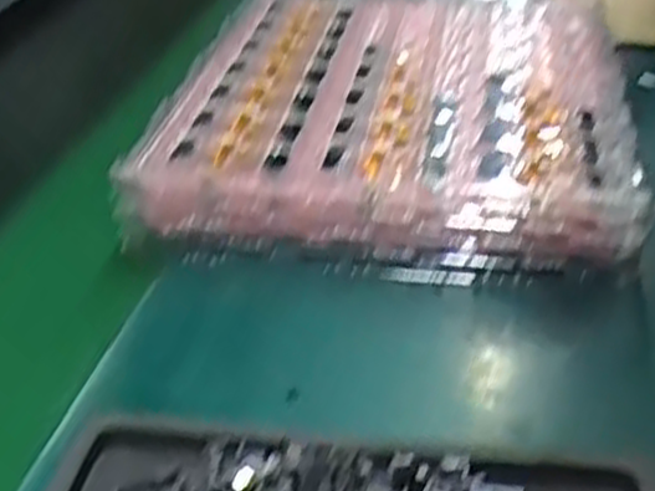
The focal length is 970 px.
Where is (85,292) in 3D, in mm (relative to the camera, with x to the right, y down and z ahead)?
(-182, 36, 737)

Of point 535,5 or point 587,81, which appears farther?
point 535,5

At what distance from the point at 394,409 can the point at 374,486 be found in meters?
0.192

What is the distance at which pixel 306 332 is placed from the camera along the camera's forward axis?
1.878 ft

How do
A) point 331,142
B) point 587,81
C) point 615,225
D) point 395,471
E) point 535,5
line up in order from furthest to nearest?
1. point 535,5
2. point 587,81
3. point 331,142
4. point 615,225
5. point 395,471

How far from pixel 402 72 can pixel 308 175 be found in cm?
17.9

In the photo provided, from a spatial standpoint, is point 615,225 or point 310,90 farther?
point 310,90

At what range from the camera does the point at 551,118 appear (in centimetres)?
64.3

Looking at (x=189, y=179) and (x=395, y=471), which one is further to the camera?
(x=189, y=179)

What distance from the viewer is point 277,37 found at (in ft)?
2.438

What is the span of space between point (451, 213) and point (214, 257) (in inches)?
5.47

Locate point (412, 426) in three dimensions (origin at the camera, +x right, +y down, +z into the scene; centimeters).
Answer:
(5.0, 10.8, 57.6)

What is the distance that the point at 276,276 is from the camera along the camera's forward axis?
0.563 metres

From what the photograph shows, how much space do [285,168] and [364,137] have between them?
7.1 centimetres

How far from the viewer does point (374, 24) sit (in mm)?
763

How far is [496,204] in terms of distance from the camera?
0.536 meters

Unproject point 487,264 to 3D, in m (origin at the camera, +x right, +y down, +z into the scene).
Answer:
(0.092, 0.011, 0.551)

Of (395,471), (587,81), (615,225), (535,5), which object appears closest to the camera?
(395,471)

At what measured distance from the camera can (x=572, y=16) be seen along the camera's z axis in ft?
2.576

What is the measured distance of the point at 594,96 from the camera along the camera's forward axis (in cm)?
67.9

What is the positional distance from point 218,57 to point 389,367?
0.268 m

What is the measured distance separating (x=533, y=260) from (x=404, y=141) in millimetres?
112

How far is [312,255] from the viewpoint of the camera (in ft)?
1.825
